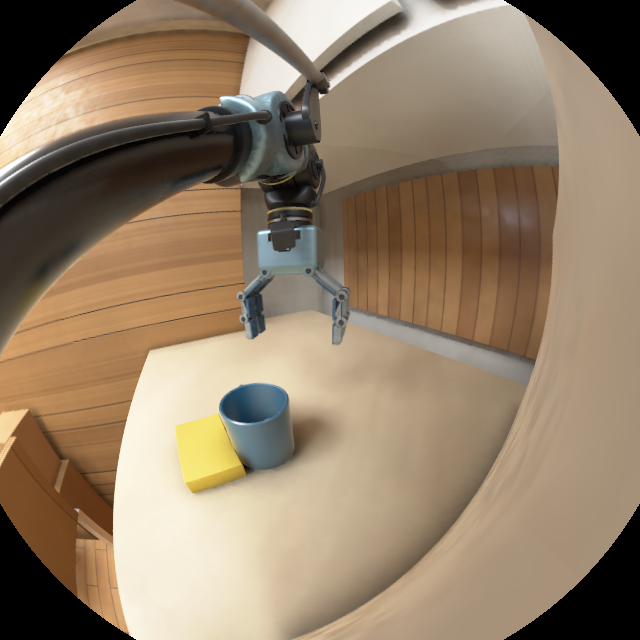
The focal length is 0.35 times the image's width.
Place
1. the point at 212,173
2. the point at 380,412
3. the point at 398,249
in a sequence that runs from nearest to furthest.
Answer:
1. the point at 212,173
2. the point at 380,412
3. the point at 398,249

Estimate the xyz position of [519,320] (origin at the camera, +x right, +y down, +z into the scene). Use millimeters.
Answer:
(540, 1, 431)

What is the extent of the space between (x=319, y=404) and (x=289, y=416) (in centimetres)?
14.0

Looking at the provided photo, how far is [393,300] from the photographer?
822 mm

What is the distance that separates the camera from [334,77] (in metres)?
0.20

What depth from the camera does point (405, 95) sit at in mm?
214

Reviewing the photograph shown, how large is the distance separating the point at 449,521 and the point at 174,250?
2.987 feet

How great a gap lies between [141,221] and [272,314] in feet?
2.57

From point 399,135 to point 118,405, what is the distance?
4.061 feet

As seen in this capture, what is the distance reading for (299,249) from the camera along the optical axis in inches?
10.68

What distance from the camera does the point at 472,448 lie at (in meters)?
0.23

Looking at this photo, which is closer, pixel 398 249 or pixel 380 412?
pixel 380 412

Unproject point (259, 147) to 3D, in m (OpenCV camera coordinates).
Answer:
(-0.045, -0.129, 0.127)

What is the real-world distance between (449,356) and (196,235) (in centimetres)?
97.6

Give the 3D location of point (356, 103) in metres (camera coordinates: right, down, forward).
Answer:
(0.065, -0.384, 0.257)

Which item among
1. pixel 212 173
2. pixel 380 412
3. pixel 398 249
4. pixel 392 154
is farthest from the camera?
pixel 398 249

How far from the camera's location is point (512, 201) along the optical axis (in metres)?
0.37

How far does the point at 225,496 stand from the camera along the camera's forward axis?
192 millimetres

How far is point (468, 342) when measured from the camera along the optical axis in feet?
2.02

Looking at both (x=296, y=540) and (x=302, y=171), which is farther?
(x=302, y=171)

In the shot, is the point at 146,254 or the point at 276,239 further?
the point at 146,254

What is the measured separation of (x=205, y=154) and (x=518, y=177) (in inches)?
27.29

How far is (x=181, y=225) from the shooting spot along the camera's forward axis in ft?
1.99
